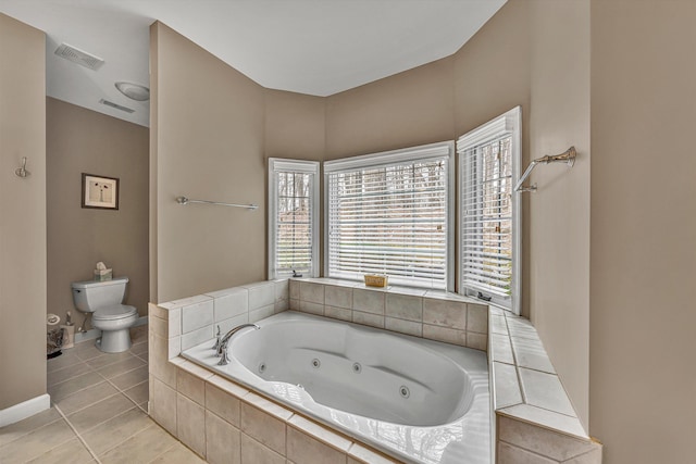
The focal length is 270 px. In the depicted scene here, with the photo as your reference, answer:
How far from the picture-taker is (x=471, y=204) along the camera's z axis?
1.98 m

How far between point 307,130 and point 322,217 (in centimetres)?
91

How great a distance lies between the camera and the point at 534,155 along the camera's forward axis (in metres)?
1.43

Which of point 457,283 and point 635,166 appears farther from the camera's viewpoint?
point 457,283

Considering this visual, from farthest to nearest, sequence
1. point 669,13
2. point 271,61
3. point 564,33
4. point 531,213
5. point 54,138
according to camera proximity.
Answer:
point 54,138 → point 271,61 → point 531,213 → point 564,33 → point 669,13

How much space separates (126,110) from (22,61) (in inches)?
53.0

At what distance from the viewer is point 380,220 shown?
249 centimetres

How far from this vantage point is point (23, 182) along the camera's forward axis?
175 cm

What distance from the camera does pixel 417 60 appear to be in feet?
7.23

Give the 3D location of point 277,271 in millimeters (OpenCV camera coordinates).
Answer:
(-694, 387, 2652)

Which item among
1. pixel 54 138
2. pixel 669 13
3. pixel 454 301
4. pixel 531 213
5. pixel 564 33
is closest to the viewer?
pixel 669 13

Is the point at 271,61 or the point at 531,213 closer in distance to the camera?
the point at 531,213

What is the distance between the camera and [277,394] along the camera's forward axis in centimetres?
130

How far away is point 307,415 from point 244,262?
1.55 metres

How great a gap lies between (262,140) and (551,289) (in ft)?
8.24

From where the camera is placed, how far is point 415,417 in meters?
1.69

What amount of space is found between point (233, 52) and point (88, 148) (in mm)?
2151

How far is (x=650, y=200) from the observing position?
616 mm

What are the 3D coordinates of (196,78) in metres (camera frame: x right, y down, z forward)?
(-1.16, -1.17, 2.05)

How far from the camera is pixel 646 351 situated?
0.62 meters

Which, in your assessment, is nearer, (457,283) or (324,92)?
(457,283)

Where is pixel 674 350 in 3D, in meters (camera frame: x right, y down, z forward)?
(0.72, 0.26, 0.59)

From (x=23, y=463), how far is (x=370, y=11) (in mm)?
3255
